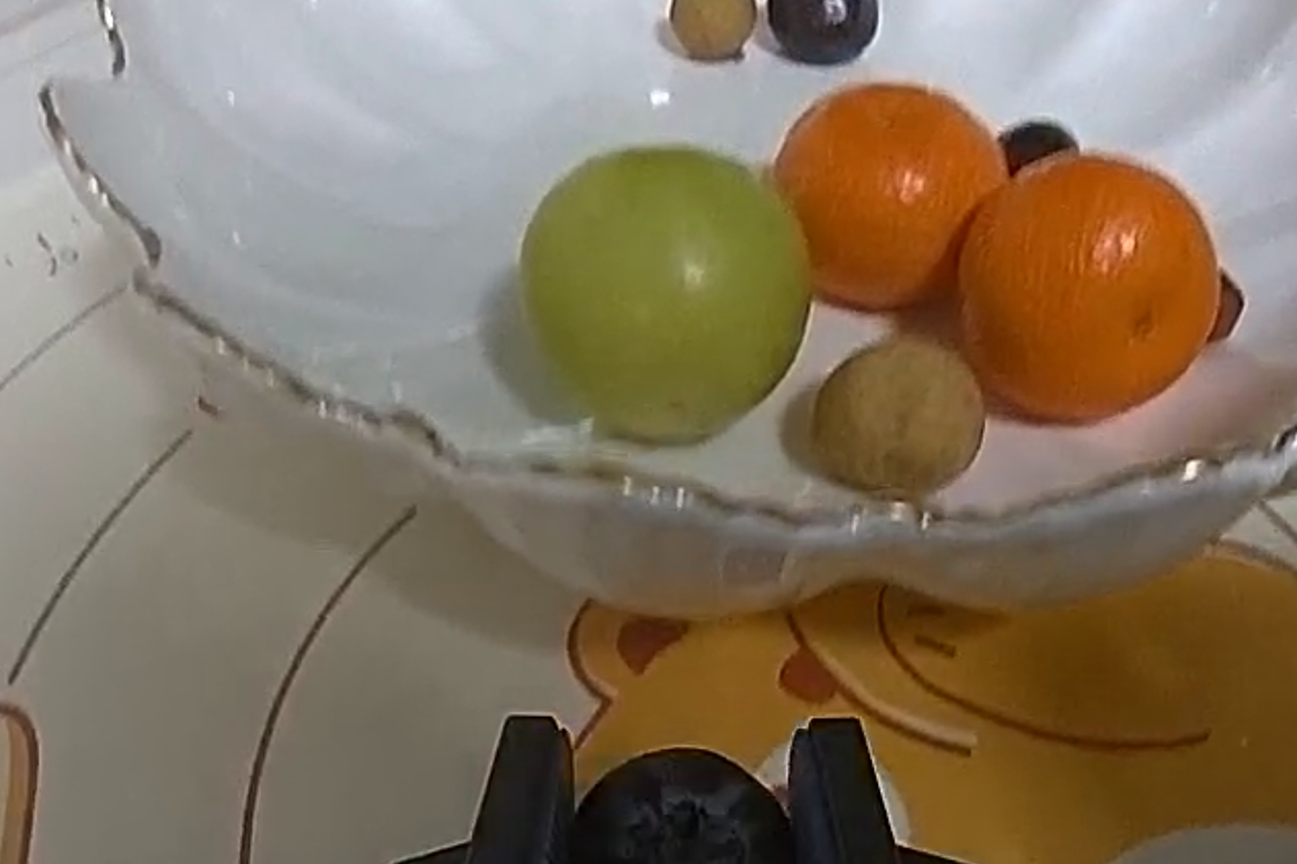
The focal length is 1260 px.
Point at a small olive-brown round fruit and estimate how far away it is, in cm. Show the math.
Location: (893, 417)
Endpoints: (814, 398), (983, 432)
Size in pixels = √((983 - 814)² + (432 - 398)²) = 172 px
Real size ≈ 2.8 cm
Distance = focal length × real size / size in pixels = 1260 × 2.8 / 172 = 20.5 cm
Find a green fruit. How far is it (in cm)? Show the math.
Location: (665, 269)
Endpoints: (665, 146), (665, 442)
Size in pixels = 442 - 146 = 296 px
Real size ≈ 4.8 cm
Distance = focal length × real size / size in pixels = 1260 × 4.8 / 296 = 20.4 cm
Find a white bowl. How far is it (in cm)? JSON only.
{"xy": [345, 93], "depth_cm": 27.5}
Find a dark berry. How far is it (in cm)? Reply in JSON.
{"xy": [676, 842], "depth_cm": 11.2}
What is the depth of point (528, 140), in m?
0.285
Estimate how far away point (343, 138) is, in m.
0.268
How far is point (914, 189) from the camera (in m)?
0.224
